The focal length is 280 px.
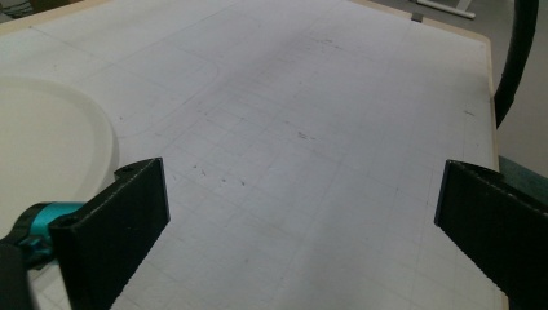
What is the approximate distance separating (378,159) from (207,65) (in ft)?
0.68

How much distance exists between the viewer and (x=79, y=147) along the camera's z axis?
0.20 m

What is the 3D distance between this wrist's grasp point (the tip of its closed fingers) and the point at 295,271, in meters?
0.08

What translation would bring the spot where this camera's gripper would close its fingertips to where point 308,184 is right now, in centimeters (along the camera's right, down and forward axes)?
(1.7, 1.5, 10.2)

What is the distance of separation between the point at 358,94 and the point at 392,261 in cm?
19.0

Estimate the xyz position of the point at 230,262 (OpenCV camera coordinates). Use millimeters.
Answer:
(-26, 64, 167)

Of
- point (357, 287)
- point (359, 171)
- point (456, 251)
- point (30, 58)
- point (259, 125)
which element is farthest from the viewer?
point (30, 58)

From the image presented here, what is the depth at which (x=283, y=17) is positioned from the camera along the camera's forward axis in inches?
17.23

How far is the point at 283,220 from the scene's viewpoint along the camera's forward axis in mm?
191

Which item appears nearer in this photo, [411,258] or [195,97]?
[411,258]

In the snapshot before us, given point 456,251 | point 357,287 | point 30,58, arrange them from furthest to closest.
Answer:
point 30,58
point 456,251
point 357,287

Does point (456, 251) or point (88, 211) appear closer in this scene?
point (88, 211)

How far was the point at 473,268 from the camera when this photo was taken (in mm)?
185

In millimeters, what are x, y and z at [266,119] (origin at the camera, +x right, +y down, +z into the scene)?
(-7, -33, 263)

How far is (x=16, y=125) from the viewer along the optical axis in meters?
0.20

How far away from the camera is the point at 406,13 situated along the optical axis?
53.0 centimetres

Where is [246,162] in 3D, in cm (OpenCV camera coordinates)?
(-2.2, 0.5, 22.3)

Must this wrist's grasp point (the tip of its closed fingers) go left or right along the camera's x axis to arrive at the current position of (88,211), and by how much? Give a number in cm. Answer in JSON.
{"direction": "left", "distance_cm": 5.1}

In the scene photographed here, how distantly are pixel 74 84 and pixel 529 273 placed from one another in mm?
330

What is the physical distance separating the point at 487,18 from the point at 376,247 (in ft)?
9.51

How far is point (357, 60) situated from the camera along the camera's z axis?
1.215 feet

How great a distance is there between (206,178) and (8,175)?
0.12 metres

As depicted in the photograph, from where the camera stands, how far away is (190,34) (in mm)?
361

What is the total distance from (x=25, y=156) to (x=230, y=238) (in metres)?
0.15

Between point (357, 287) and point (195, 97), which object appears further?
point (195, 97)

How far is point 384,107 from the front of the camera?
0.988 ft

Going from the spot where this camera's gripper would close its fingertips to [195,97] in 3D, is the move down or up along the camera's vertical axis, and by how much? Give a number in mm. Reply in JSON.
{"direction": "up", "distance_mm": 63}
